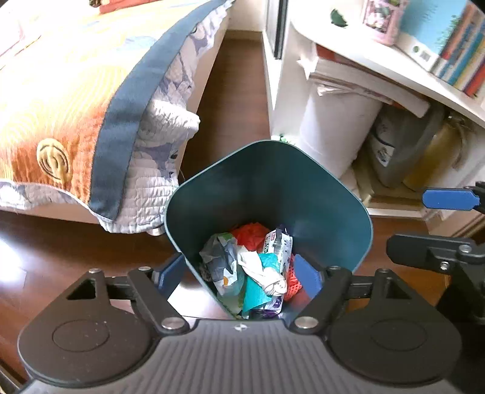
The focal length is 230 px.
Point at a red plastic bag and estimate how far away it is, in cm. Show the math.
Position in the image: (250, 235)
Opposite edges: (235, 229), (264, 241)
Apparent size = √((264 - 235)² + (241 - 229)²) = 31 px
Physical size ≈ 5.8 cm
Depth = focal length × physical size / apparent size = 230 × 5.8 / 31 = 43.0 cm
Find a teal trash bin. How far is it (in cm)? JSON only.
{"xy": [272, 184], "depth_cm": 35.9}
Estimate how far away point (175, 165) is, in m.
0.317
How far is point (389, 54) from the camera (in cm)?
26.0
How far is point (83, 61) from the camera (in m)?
0.271
